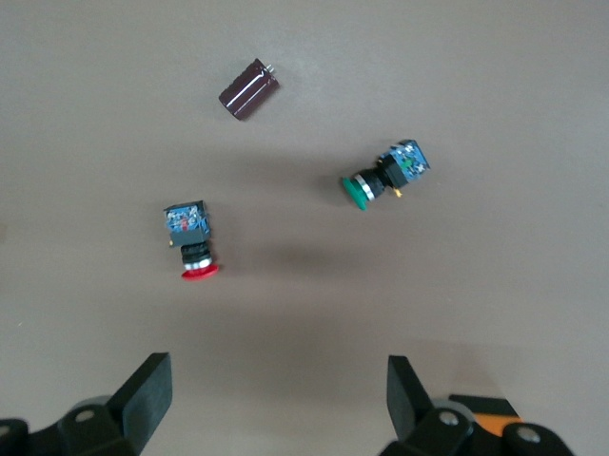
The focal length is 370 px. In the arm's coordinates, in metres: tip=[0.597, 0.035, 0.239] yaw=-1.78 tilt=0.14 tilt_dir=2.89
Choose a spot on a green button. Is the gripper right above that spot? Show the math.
Green button: at (385, 175)
Spot straight below the gripper: (295, 227)
Offset right in the image ≈ 0.089 m
Offset up in the image ≈ 0.058 m
Image right, in the arm's axes = (cos(yaw), sin(yaw)) = (cos(-1.78), sin(-1.78)) = (-0.208, -0.978)
Image up, in the arm's axes = (-sin(yaw), cos(yaw)) = (0.978, -0.208)
Move = offset right × image right + offset up × image up = 0.089 × (-0.208, -0.978) + 0.058 × (0.978, -0.208) = (0.038, -0.099) m
Target = tip + move = (0.597, 0.035) + (0.038, -0.099) = (0.635, -0.064) m
Length of the move = √(0.038² + (-0.099)²) = 0.106 m
Lined up (within 0.02 m)? 0.106 ≥ 0.02, so no
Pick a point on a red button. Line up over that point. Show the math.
Red button: at (188, 242)
Spot straight below the gripper: (295, 227)
Offset right in the image ≈ -0.107 m
Offset up in the image ≈ -0.006 m
Image right, in the arm's axes = (cos(yaw), sin(yaw)) = (cos(-1.78), sin(-1.78)) = (-0.208, -0.978)
Image up, in the arm's axes = (-sin(yaw), cos(yaw)) = (0.978, -0.208)
Move = offset right × image right + offset up × image up = -0.107 × (-0.208, -0.978) + (-0.006) × (0.978, -0.208) = (0.016, 0.106) m
Target = tip + move = (0.597, 0.035) + (0.016, 0.106) = (0.613, 0.141) m
Length of the move = √(0.016² + 0.106²) = 0.107 m
Lined up before the move (within 0.02 m)? 0.107 ≥ 0.02, so no
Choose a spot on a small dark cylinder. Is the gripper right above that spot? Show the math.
Small dark cylinder: at (249, 87)
Spot straight below the gripper: (295, 227)
Offset right in the image ≈ -0.038 m
Offset up in the image ≈ 0.139 m
Image right, in the arm's axes = (cos(yaw), sin(yaw)) = (cos(-1.78), sin(-1.78)) = (-0.208, -0.978)
Image up, in the arm's axes = (-sin(yaw), cos(yaw)) = (0.978, -0.208)
Move = offset right × image right + offset up × image up = -0.038 × (-0.208, -0.978) + 0.139 × (0.978, -0.208) = (0.144, 0.008) m
Target = tip + move = (0.597, 0.035) + (0.144, 0.008) = (0.741, 0.043) m
Length of the move = √(0.144² + 0.008²) = 0.144 m
Lined up (within 0.02 m)? 0.144 ≥ 0.02, so no
